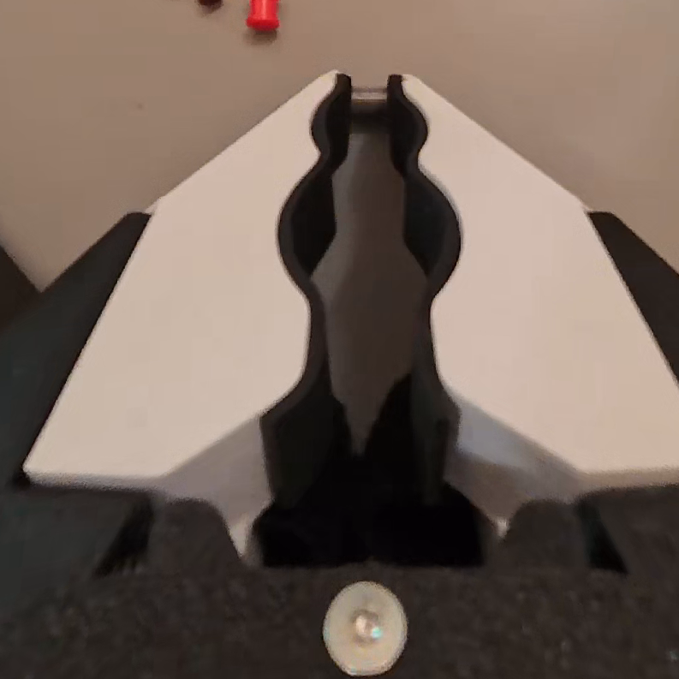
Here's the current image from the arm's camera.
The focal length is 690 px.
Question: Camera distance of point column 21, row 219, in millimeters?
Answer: 153 millimeters

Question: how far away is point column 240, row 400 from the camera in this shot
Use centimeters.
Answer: 7.5 centimeters

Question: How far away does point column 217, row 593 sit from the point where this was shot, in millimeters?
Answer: 59 millimeters

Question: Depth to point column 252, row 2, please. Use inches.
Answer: 5.4 inches

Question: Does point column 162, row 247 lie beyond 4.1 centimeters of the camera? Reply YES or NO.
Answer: YES

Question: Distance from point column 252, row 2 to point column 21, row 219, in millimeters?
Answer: 69 millimeters

